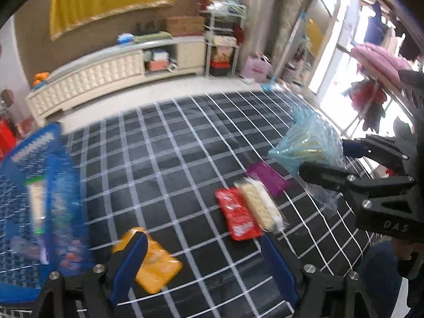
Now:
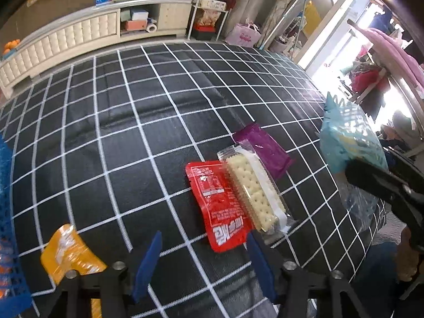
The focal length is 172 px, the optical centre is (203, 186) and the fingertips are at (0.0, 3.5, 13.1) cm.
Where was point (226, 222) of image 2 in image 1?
[242, 224]
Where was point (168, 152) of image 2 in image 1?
[205, 182]
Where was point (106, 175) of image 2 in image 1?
[164, 197]
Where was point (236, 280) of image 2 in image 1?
[250, 261]
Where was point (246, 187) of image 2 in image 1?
[254, 203]
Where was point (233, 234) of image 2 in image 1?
[247, 231]
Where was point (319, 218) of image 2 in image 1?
[313, 224]
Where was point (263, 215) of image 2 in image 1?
[265, 219]
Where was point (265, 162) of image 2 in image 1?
[267, 186]
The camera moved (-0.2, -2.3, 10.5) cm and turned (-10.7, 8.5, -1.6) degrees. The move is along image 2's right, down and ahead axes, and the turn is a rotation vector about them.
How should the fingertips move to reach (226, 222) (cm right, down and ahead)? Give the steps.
Same point in image 1: (242, 224)
Lens distortion: small
Without the rotation = (242, 224) rotated by (10.7, -8.5, 1.6) degrees = (215, 191)
Parallax in y = 191 − 222 = -31 px
Pixels from centre = 191 − 186 = 5 px
Depth = (focal length × move down − pixels from centre × move ahead) / parallax = (172 × (-2.3) − 5 × 10.5) / (-31) = (-395.6 − 52.5) / (-31) = -448.1 / (-31) = 14.5 cm
Right of the camera ≈ 2.0 cm
Down from the camera ≈ 3.2 cm
Offset = (right, down, depth) − fingertips = (2.0, 3.2, 14.5) − (0.0, 3.5, 13.1) = (2.0, -0.3, 1.4) cm
Between the fingers? maybe
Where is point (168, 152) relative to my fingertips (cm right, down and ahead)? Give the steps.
Same point in image 1: (205, 182)
Lens distortion: too large to triangulate
Estimated depth ≈ 17.9 cm
Right of the camera = (x − centre x) × depth / focal length = (168 − 203) × 17.9 / 172 = -3.6 cm
Down from the camera = (y − centre y) × depth / focal length = (152 − 186) × 17.9 / 172 = -3.5 cm
Offset = (right, down, depth) − fingertips = (-3.6, -3.5, 17.9) − (0.0, 3.5, 13.1) = (-3.6, -7.0, 4.8) cm
Between the fingers? no
